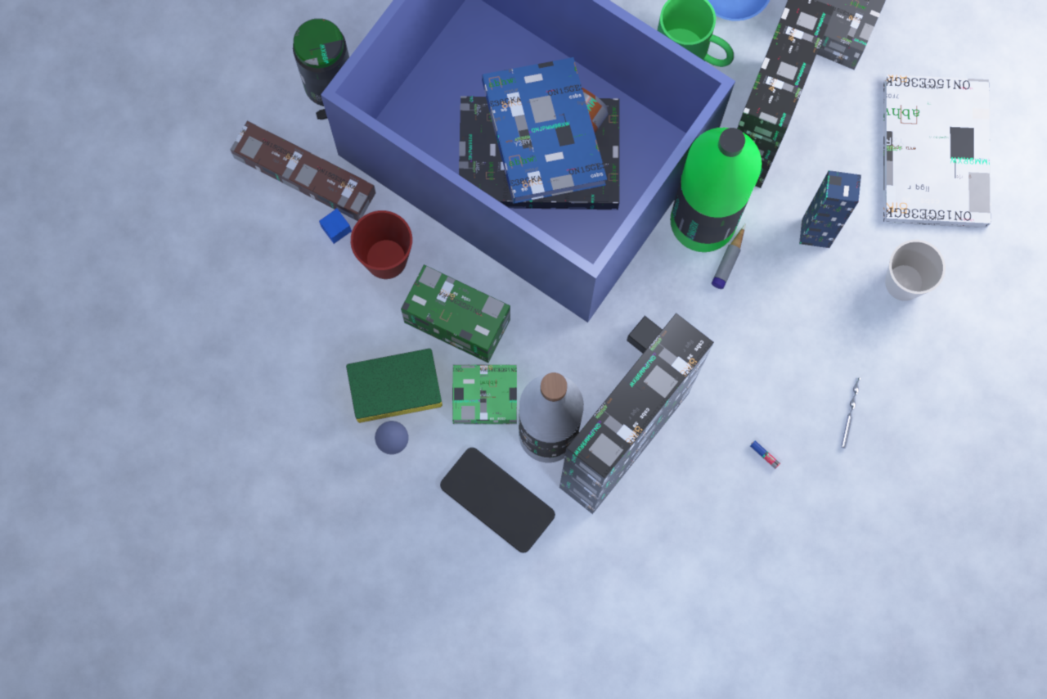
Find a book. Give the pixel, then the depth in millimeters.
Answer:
[543, 130], 2210 millimeters

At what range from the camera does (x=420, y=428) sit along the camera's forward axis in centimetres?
225.7

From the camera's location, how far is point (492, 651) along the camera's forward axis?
2195 mm

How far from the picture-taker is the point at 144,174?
233.1 centimetres

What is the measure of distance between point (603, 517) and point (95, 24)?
0.95 m

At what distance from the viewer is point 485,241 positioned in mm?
2249

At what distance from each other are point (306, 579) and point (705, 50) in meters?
0.85

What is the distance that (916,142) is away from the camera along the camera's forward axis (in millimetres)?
2326

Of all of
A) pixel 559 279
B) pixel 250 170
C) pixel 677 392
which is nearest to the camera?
pixel 677 392

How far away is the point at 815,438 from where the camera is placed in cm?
225.8

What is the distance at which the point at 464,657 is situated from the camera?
2.19 meters

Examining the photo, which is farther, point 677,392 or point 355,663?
point 355,663

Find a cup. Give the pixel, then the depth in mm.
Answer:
(914,270), 2305 mm

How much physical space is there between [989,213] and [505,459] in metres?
0.71

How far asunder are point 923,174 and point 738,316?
309mm

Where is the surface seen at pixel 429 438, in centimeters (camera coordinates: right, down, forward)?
(-12.1, 11.3, 225.5)

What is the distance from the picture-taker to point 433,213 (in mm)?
2290

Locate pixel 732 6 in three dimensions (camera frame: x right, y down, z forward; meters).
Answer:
(0.282, -0.462, 2.385)
